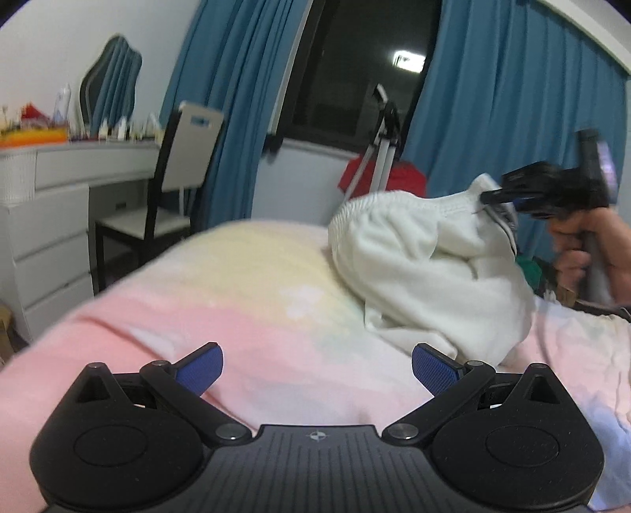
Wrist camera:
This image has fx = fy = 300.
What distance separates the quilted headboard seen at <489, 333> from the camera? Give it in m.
not in the image

Quick one: depth of the pink bed seen at <220, 300>? Give it in m.
0.29

Any idea how far the surface at <346, 129> is from the surface at <467, 297>? Give it in m.
1.70

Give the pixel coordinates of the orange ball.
not in this picture

